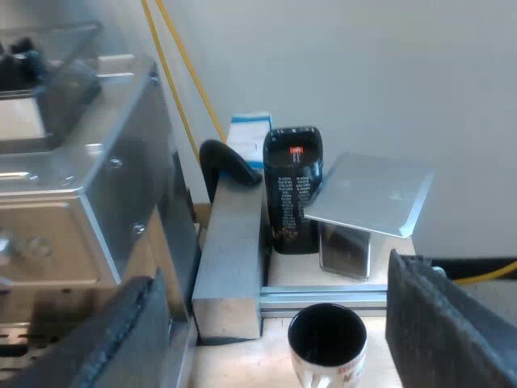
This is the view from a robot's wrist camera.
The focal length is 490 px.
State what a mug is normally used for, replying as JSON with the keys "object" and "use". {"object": "mug", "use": "holding drinks such as coffee or tea"}
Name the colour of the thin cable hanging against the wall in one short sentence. The cable is yellow.
Check the length of the object seen at [293, 190]. Say it as you would aloud. nineteen centimetres
How wide must the gripper open to fit around the object seen at [293, 190]? Say it as you would aloud. seven centimetres
Which is closer: the aluminium block seen at [230, 259], the object seen at [249, 129]? the aluminium block
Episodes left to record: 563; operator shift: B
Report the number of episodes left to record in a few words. 563 episodes left
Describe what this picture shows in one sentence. A gripper's dark fingers frame a work area with a mug, a tilted metal plate, a tall black object and boxy metal equipment in front of a plain pale wall.
